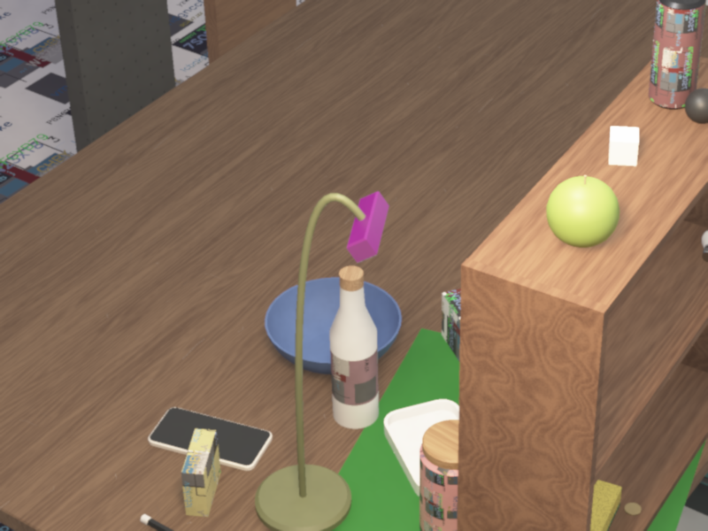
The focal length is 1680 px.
[INFO] the block at <623, 145> → the bottle at <353, 355> length: 1.6 ft
[INFO] viewer distance to the box at <201, 473>: 6.6 ft
[INFO] estimated depth of the bottle at <353, 355>: 6.9 ft
[INFO] depth of the spot at <244, 215>: 8.4 ft
